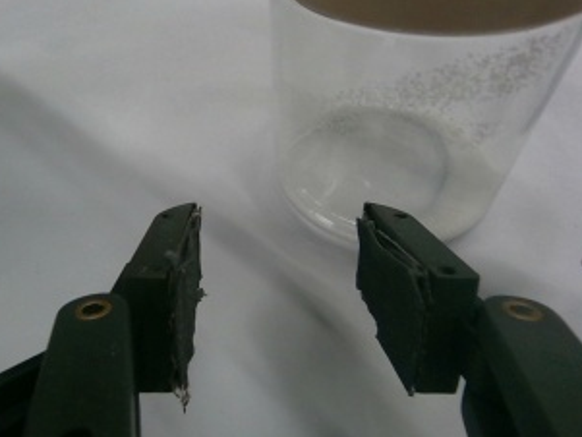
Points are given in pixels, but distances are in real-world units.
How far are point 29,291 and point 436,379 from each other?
~12.8 cm.

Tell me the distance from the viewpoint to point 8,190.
~16.2 cm.

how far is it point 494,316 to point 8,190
~17.7 cm.

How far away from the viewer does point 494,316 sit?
~6.7 cm.

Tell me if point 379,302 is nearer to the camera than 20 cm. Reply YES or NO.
YES.

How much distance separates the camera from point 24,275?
~13.8 cm.

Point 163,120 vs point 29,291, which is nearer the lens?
Point 29,291.

